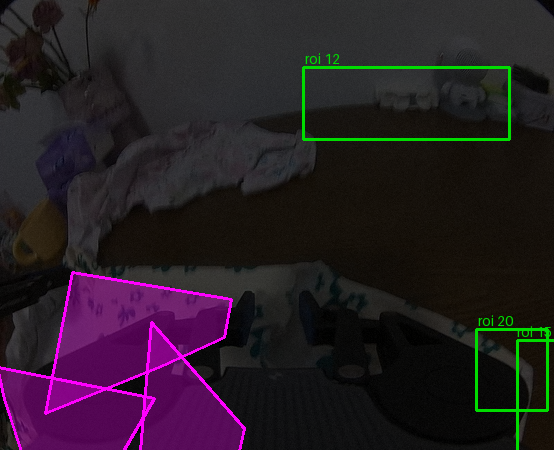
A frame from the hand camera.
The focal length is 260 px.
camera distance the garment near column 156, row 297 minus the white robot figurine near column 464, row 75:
-53 mm
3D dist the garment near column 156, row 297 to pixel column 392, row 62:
469 mm
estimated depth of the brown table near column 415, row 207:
204 mm
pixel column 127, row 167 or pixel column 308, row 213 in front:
pixel column 308, row 213
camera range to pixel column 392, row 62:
327 mm
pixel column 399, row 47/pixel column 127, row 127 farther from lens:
pixel column 127, row 127
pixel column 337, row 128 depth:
335 mm
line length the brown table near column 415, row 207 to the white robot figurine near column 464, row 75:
270 mm
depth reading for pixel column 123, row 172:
306 mm
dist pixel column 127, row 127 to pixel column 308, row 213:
467 mm
